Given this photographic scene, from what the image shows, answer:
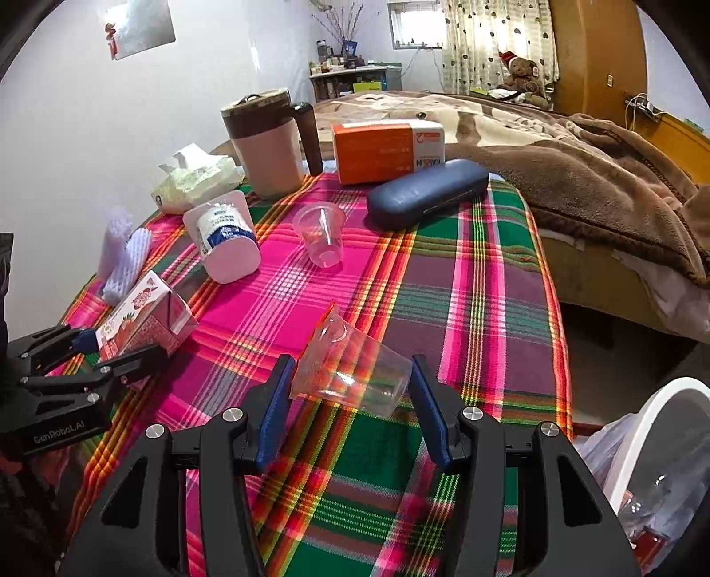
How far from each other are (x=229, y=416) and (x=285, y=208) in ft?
0.870

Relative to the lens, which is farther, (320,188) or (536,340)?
(320,188)

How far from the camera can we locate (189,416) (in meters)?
0.142

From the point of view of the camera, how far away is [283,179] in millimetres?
320

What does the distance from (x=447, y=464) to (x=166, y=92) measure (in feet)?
5.526

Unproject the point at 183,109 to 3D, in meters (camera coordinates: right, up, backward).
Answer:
(-0.896, 1.005, -1.026)

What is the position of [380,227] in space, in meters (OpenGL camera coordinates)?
(0.030, 0.062, -0.247)

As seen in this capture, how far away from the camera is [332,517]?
0.323 feet

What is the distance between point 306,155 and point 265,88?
1.870 m

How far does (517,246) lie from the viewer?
0.662ft

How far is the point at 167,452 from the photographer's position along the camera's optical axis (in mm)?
57

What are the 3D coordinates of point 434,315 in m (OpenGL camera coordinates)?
(0.055, -0.014, -0.169)

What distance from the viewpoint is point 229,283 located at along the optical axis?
8.74 inches

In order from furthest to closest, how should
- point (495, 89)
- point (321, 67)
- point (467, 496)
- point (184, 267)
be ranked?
point (321, 67)
point (495, 89)
point (184, 267)
point (467, 496)

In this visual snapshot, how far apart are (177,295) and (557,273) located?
604 millimetres

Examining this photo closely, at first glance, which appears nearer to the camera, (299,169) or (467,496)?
(467,496)

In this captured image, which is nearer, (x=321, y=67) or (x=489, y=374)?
(x=489, y=374)

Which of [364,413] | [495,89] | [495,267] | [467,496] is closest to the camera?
[467,496]

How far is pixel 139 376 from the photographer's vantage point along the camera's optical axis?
0.125m

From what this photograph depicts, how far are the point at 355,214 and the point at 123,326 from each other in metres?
0.230

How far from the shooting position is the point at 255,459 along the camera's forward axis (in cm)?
6.3

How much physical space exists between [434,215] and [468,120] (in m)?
0.696

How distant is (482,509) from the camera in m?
0.041
